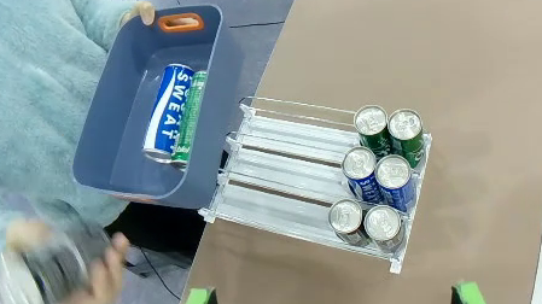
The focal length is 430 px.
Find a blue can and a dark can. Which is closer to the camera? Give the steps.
Blue can: at (161, 136), depth ≈ 54.8 cm
Dark can: at (404, 124), depth ≈ 63.7 cm
Depths: 54.8 < 63.7
Closer: blue can
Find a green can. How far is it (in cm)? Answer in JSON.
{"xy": [371, 120], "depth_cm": 65.3}
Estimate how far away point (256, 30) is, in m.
2.19
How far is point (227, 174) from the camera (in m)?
0.83
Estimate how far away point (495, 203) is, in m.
0.70
